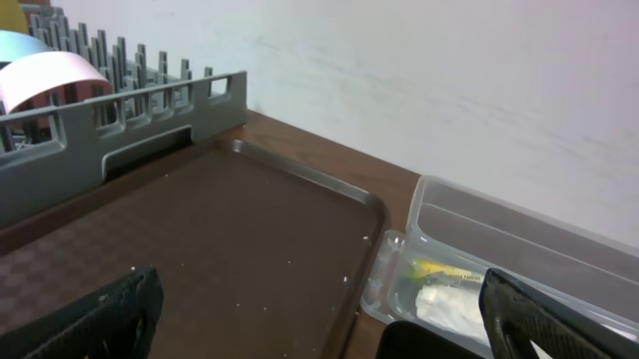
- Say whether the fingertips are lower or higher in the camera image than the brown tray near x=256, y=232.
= lower
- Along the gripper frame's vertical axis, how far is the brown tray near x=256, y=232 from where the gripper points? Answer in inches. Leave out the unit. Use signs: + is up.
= -5.4
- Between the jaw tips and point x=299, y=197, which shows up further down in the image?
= the jaw tips
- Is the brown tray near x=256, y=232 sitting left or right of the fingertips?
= left
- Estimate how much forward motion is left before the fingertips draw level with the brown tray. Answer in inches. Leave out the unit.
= 9.2
